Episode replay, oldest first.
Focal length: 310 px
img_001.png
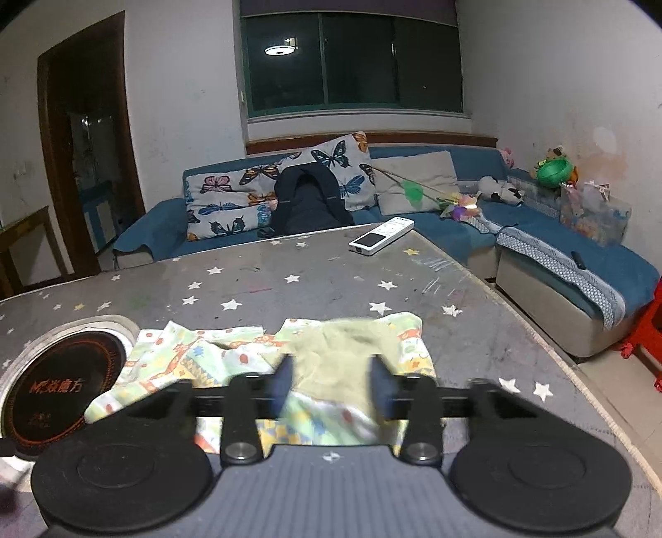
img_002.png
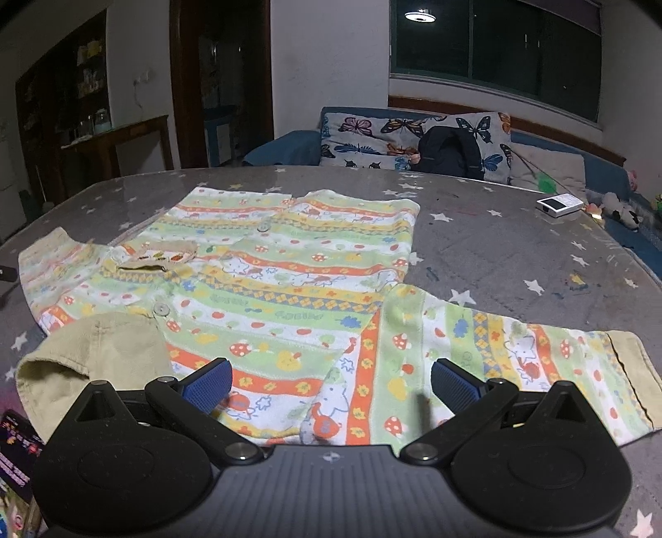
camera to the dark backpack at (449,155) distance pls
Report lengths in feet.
4.3
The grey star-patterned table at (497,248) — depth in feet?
1.0
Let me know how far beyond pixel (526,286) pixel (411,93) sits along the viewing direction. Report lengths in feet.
5.6
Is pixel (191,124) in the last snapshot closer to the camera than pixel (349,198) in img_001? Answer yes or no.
No
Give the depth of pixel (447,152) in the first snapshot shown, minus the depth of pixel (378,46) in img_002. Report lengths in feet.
1.0
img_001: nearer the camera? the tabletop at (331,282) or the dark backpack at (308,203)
tabletop
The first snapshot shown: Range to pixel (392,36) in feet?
6.8
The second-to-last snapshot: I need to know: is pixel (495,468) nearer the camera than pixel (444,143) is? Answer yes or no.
Yes
